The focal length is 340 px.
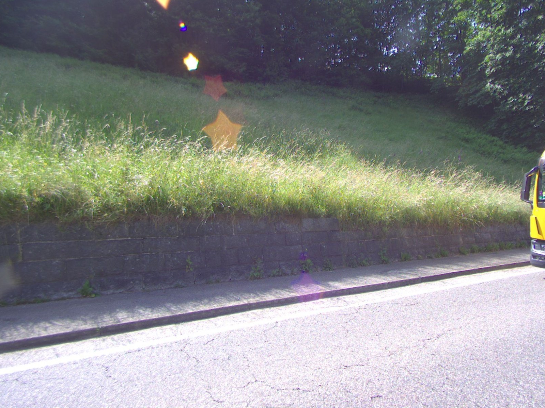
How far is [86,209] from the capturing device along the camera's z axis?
5.59 m

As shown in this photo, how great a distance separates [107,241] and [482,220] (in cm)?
1140

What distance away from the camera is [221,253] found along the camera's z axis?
6609 millimetres

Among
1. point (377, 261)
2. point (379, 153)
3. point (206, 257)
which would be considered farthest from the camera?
point (379, 153)

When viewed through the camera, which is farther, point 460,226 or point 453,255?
point 460,226

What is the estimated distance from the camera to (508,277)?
7.10m

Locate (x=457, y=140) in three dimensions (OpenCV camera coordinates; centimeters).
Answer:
(1691, -553, 3036)

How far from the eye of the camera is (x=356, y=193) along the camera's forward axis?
8.44m

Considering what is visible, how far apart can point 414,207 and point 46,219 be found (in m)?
8.62

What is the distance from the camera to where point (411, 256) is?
9189 millimetres

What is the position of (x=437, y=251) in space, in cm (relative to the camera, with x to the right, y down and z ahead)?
(487, 135, 978)

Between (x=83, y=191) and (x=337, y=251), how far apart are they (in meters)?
5.42

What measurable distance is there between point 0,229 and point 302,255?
537cm

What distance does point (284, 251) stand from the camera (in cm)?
731

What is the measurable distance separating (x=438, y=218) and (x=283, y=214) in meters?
5.46

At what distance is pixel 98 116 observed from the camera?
43.9 feet

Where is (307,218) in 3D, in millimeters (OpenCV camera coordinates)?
(813, 315, 7770)

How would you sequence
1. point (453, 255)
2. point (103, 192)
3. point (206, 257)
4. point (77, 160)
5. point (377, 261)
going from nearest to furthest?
point (103, 192), point (206, 257), point (77, 160), point (377, 261), point (453, 255)

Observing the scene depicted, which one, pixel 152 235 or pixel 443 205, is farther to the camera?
pixel 443 205

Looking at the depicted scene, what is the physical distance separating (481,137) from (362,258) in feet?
103

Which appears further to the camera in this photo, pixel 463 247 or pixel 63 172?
pixel 463 247

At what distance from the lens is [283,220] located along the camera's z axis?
7481 mm

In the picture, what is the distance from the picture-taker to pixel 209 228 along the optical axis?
21.8 ft
